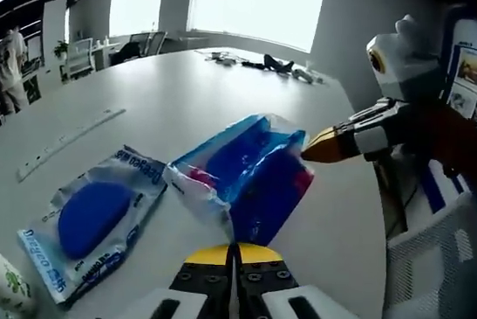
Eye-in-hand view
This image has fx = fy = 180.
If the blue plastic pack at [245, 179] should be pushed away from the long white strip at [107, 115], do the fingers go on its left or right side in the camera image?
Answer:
Left
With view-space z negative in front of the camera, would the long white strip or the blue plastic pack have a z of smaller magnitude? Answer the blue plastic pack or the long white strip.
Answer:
The blue plastic pack
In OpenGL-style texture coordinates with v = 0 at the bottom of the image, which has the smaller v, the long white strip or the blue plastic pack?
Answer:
The blue plastic pack
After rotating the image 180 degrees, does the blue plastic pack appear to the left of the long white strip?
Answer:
Yes
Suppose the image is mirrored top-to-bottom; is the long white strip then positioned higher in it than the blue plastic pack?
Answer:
No
